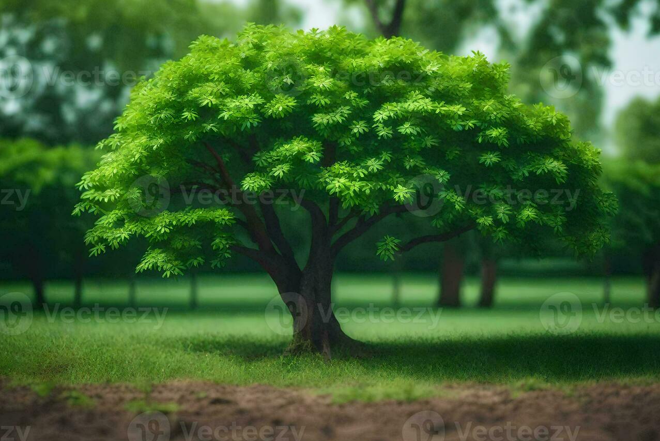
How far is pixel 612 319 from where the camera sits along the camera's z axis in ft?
93.5

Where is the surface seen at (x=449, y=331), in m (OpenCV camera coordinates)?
(3.77, 3.50, 23.02)

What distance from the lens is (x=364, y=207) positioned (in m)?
15.1

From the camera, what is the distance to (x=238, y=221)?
1810 cm

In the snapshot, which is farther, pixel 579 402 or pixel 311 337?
pixel 311 337

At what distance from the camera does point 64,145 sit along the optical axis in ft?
151

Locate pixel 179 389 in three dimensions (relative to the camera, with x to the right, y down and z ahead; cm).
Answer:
(-261, 292, 1258)

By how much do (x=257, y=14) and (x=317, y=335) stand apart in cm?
2039

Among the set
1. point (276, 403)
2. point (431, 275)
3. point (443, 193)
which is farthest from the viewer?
point (431, 275)

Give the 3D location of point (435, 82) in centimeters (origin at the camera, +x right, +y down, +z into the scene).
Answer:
(237, -309, 1624)

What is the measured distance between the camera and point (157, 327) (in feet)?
81.3

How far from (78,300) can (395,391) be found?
2535 centimetres

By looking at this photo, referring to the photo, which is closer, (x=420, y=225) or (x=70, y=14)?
(x=420, y=225)

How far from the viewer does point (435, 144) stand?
15883 mm

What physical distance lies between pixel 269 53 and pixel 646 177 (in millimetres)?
25544

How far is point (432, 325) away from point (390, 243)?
11.2 metres

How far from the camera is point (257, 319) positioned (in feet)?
100

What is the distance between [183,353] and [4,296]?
24319 mm

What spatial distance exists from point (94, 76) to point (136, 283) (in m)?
12.7

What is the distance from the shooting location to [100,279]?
134 ft

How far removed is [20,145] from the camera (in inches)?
1359

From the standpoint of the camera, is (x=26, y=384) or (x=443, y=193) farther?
(x=443, y=193)

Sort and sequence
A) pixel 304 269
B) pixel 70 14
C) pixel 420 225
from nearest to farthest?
pixel 304 269
pixel 420 225
pixel 70 14
